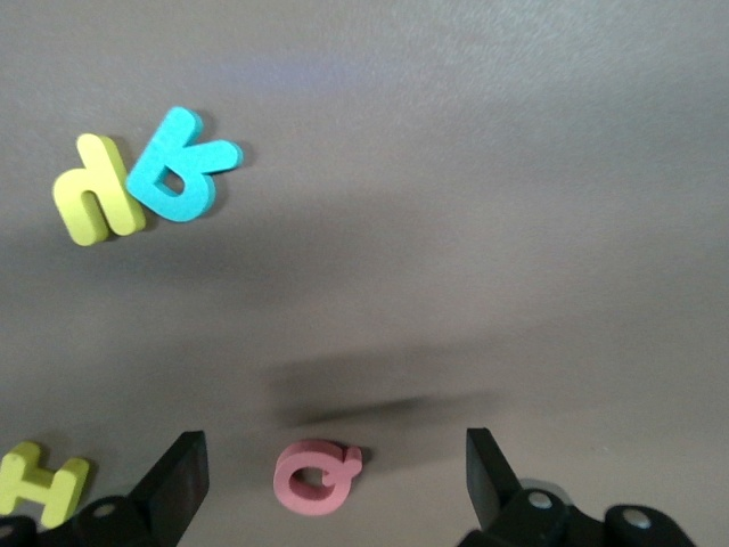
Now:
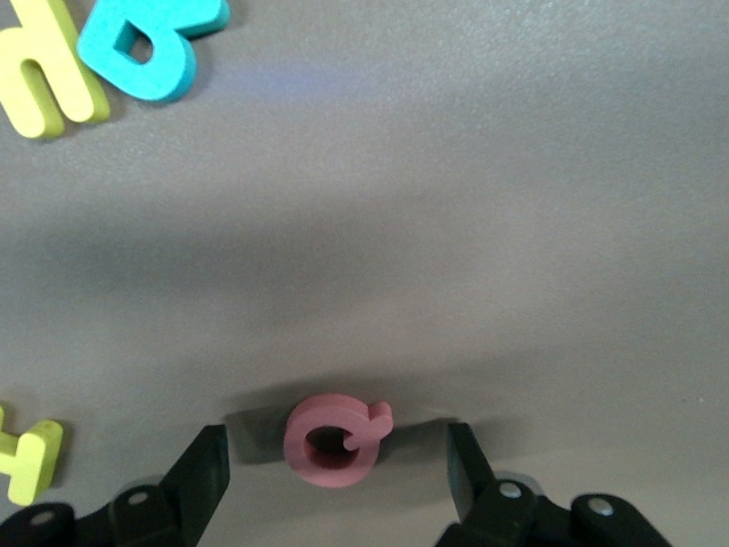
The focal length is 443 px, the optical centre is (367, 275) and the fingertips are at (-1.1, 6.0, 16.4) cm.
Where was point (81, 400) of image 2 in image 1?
[106, 441]
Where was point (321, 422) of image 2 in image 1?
[304, 464]
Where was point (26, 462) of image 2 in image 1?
[59, 493]
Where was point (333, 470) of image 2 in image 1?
[315, 500]
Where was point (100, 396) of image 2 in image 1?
[122, 436]
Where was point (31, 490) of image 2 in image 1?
[60, 517]
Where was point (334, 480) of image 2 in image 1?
[314, 509]
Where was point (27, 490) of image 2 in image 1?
[57, 517]
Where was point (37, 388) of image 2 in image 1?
[68, 431]
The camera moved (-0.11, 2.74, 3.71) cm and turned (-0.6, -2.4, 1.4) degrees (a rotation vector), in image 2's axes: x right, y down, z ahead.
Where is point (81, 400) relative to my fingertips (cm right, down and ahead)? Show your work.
In image 1: (106, 441)
Lens distortion: small
Corrected for the turn = (106, 441) rotated by (0.6, 2.4, -1.4) degrees = (135, 438)
Parallax in x = 135 - 81 = 54 px
Pixels from centre = 135 - 367 = -232 px
Depth = (focal length * move right - pixels from centre * move ahead) / parallax = (443 * (-0.11) - (-232) * 3.71) / 54 = (-48.73 - (-860.72)) / 54 = 811.99 / 54 = 15.0 cm
Right of the camera = (x - centre x) * depth / focal length = (81 - 367) * 15.0 / 443 = -9.7 cm
Down from the camera = (y - centre y) * depth / focal length = (400 - 275) * 15.0 / 443 = 4.2 cm
Offset = (right, down, depth) - fingertips = (-9.7, 4.2, 15.0) - (-1.1, 6.0, 16.4) = (-8.6, -1.8, -1.4) cm
Between the fingers? no
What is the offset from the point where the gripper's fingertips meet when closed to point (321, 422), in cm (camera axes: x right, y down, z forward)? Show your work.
In image 1: (304, 464)
Lens distortion: small
Corrected for the turn = (304, 464) rotated by (0.6, 2.4, -1.4) degrees = (328, 459)
Parallax in y = 459 - 422 = 37 px
Pixels from centre = 459 - 275 = 184 px
Depth = (focal length * move down - pixels from centre * move ahead) / parallax = (443 * 2.74 - 184 * 3.71) / 37 = (1213.82 - 682.64) / 37 = 531.18 / 37 = 14.4 cm
Right of the camera = (x - centre x) * depth / focal length = (321 - 367) * 14.4 / 443 = -1.5 cm
Down from the camera = (y - centre y) * depth / focal length = (422 - 275) * 14.4 / 443 = 4.8 cm
Offset = (right, down, depth) - fingertips = (-1.5, 4.8, 14.4) - (-1.1, 6.0, 16.4) = (-0.4, -1.2, -2.0) cm
Between the fingers? maybe
